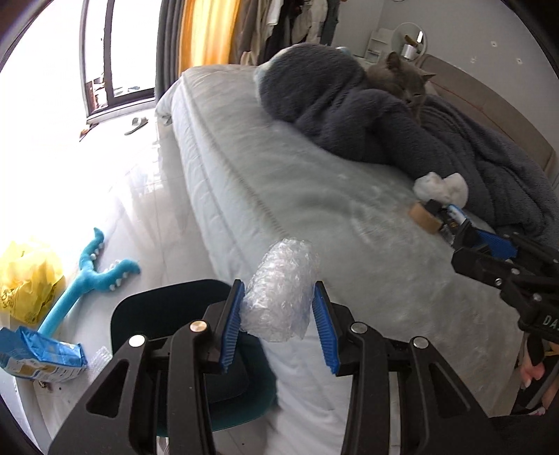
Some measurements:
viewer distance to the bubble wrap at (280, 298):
4.1 inches.
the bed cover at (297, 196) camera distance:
8.8 inches.
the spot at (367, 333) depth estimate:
2.8 inches.
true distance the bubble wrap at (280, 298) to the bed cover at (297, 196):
5.5 inches.
